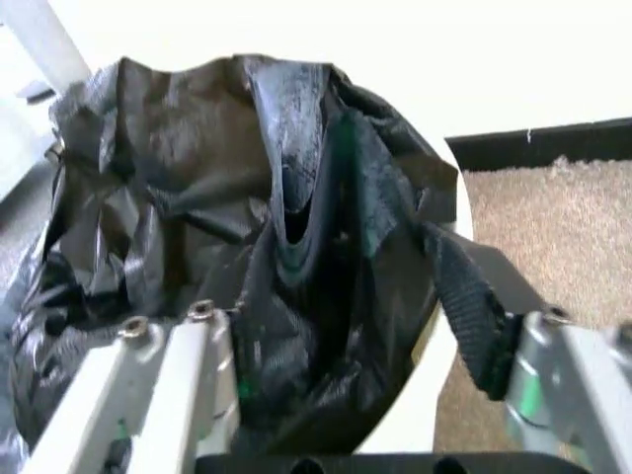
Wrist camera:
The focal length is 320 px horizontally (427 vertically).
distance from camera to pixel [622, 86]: 40.9 centimetres.
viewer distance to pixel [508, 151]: 49.9 centimetres.
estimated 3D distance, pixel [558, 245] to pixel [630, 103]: 16.7 centimetres.
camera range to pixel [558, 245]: 42.7 centimetres.
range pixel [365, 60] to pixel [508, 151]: 24.9 centimetres.
